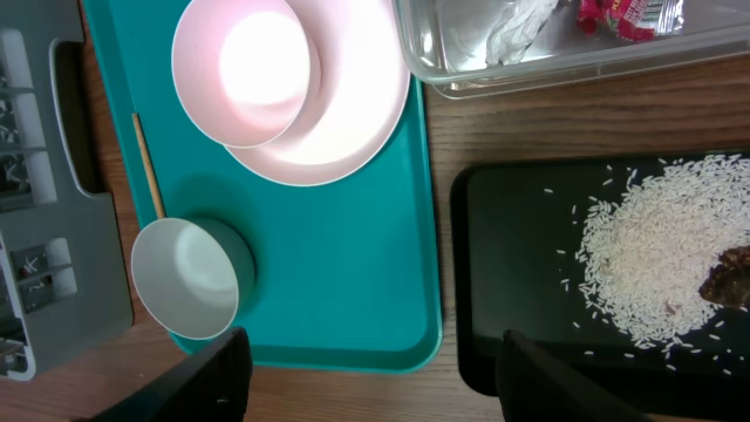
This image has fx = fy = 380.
The camera sees the rice at (658, 238) at a depth of 26.9 cm.
The black tray at (511, 220) lies to the gripper's right.
The lateral offset of the rice at (658, 238) from the gripper fingertips is 20.4 cm to the right.
Measured against the claw, the teal tray at (340, 236) lies left.
From the viewpoint of this photo, the teal tray at (340, 236) is 34.8 cm away.
The along-axis distance from the fingertips to the black tray at (511, 220) works out to 20.2 cm.
